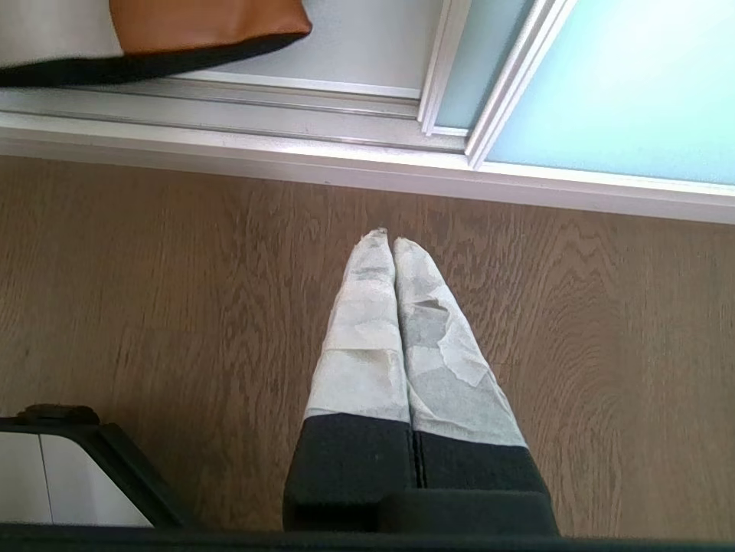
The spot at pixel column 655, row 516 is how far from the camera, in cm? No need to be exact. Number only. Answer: 61
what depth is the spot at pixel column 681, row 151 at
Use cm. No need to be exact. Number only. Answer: 53
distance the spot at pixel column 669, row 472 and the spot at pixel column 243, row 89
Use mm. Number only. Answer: 711
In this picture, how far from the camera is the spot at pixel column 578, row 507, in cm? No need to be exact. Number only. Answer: 60
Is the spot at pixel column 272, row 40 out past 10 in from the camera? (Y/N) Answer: Y
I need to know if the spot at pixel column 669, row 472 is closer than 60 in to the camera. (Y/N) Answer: Y
